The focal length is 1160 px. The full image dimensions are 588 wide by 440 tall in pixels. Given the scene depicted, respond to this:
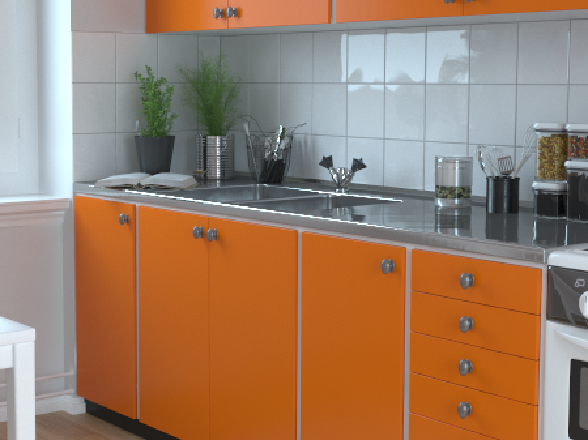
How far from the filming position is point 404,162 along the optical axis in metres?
3.85

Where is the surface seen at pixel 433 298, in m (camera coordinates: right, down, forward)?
(0.34, 0.19, 2.87)

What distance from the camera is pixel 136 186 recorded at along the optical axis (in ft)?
13.1

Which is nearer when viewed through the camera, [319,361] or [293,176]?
[319,361]

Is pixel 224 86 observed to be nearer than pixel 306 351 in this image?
No

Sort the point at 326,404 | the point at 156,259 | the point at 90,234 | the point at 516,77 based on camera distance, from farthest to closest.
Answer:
1. the point at 90,234
2. the point at 156,259
3. the point at 516,77
4. the point at 326,404

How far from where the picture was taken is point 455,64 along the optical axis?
3645 mm

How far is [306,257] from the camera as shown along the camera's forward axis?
3232 millimetres

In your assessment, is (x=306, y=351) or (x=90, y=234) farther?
(x=90, y=234)

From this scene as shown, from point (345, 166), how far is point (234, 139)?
55cm

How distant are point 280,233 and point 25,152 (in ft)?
4.85

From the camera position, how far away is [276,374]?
337 centimetres

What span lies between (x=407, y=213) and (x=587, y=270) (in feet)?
2.68

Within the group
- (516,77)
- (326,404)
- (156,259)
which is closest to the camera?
(326,404)

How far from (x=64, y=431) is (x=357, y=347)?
145cm

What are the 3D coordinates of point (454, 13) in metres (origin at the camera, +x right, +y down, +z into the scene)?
(0.44, -0.56, 3.16)

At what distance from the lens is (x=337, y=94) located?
4075 millimetres

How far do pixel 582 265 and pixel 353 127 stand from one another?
5.31 ft

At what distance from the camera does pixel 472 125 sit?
11.8ft

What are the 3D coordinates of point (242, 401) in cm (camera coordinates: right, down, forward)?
(-16, 55, 351)

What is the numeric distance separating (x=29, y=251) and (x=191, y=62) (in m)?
0.97

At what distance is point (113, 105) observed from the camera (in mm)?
4293

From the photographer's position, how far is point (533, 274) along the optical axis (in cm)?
263
